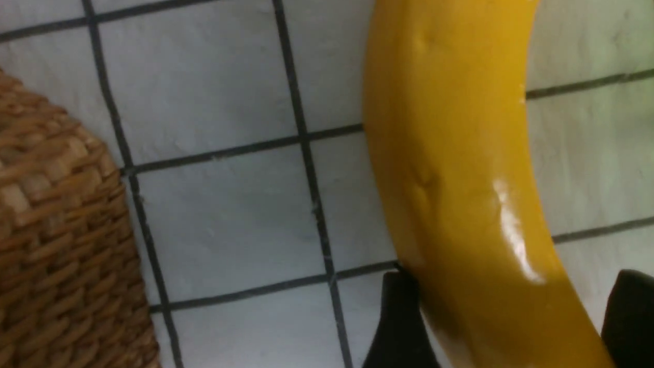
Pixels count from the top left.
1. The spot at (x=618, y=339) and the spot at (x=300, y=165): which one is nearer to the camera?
the spot at (x=618, y=339)
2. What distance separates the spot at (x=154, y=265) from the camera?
5.4 in
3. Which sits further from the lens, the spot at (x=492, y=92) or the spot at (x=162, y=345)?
the spot at (x=162, y=345)
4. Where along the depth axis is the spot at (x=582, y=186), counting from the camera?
5.3 in
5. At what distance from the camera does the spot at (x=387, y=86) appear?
4.0 in
